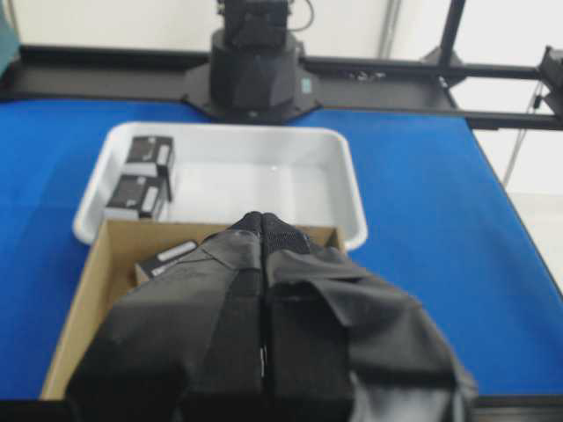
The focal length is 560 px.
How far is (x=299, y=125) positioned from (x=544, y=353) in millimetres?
396

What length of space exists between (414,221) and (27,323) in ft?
1.27

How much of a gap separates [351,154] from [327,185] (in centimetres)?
7.4

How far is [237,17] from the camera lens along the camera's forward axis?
66.9 cm

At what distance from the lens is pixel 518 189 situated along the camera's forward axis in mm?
1799

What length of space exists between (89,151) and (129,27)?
3.065 feet

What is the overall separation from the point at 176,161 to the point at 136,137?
0.219ft

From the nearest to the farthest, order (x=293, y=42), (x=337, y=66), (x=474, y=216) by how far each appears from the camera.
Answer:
(x=474, y=216) → (x=293, y=42) → (x=337, y=66)

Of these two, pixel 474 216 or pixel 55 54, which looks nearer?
pixel 474 216

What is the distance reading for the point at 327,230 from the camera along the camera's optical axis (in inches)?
19.35

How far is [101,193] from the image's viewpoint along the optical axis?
0.56m

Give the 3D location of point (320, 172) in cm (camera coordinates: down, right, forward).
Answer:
(-4.1, 5.7, 65.4)

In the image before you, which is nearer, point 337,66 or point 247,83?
point 247,83

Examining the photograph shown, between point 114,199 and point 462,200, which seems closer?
point 114,199

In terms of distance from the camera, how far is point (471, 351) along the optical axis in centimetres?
46.5

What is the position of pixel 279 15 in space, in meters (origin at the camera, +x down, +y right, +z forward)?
(-0.233, 0.010, 0.676)

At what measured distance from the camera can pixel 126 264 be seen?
0.50m

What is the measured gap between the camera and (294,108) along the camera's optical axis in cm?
73.7

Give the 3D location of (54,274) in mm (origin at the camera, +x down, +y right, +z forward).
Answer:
(61, -195, 505)

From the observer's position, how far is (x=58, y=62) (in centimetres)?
84.0

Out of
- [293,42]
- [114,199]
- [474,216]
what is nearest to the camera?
[114,199]

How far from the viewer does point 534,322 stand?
0.49 metres

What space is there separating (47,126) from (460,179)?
508mm
